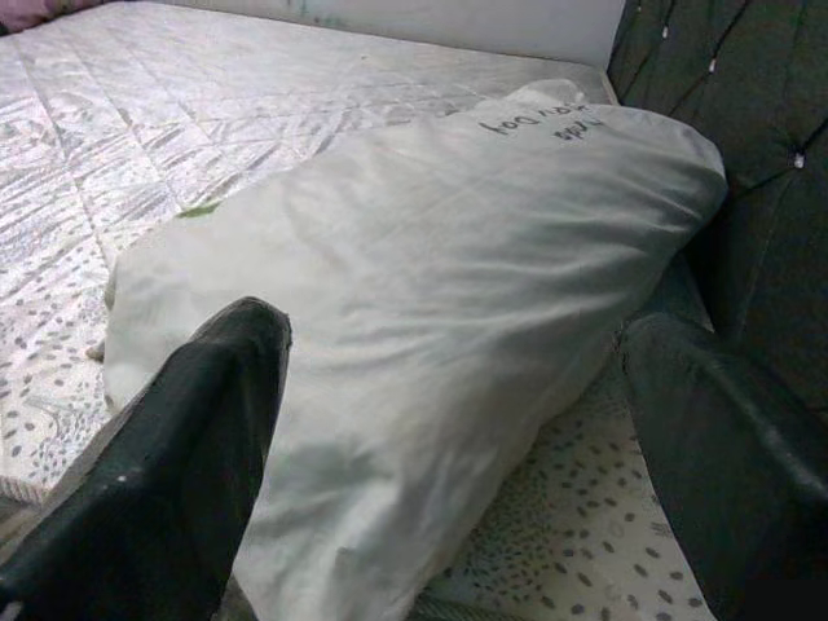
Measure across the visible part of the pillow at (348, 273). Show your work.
Real size ≈ 26.9 cm
Opposite edges: (244, 191), (540, 424)
Apparent size = √((540 - 244)² + (424 - 191)²) = 377 px
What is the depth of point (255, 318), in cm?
8.9
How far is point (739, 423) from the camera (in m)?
0.068
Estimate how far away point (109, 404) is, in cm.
37.7
